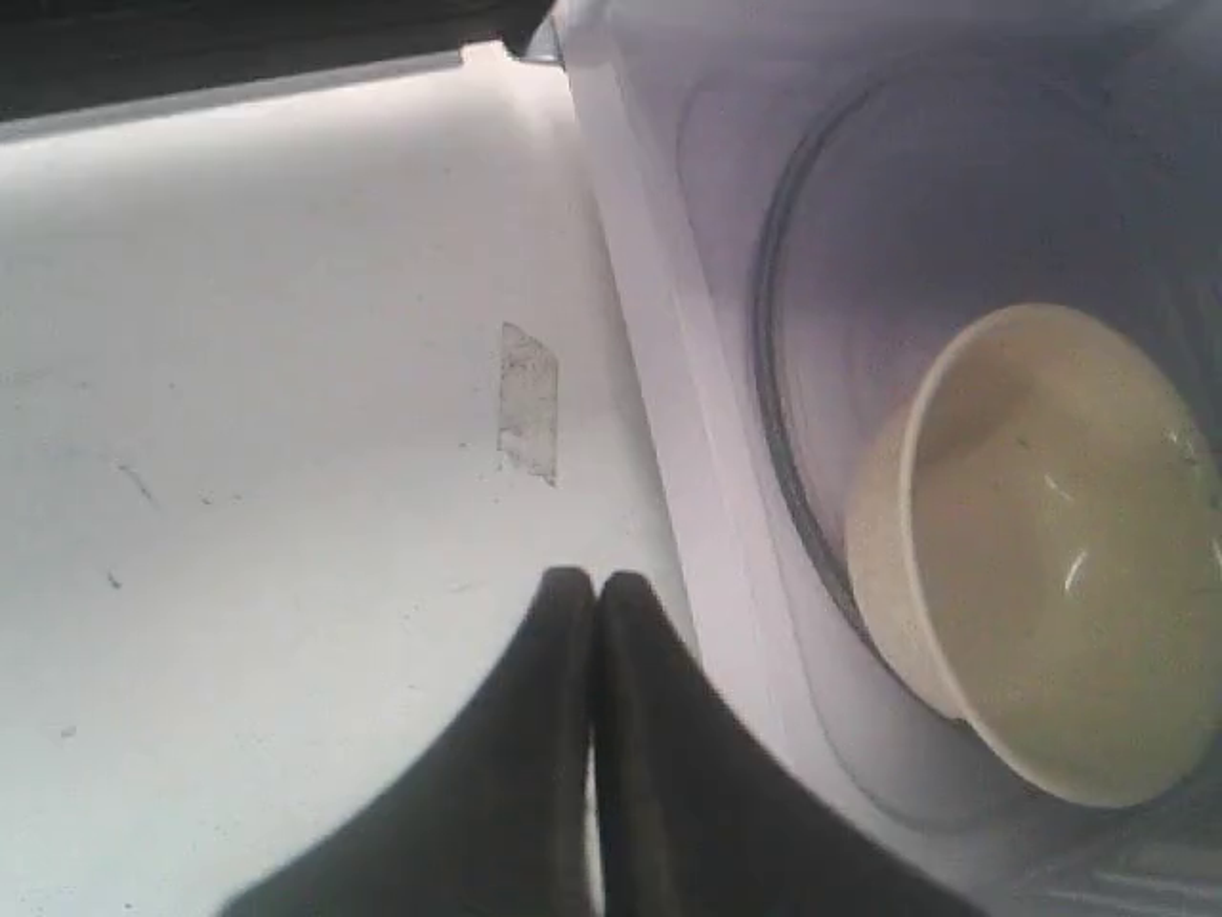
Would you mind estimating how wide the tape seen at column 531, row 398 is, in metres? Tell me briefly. roughly 0.019 meters
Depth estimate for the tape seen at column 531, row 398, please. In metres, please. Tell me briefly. About 0.305 meters.
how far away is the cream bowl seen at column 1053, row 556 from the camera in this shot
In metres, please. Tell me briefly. Its depth is about 0.318 meters.
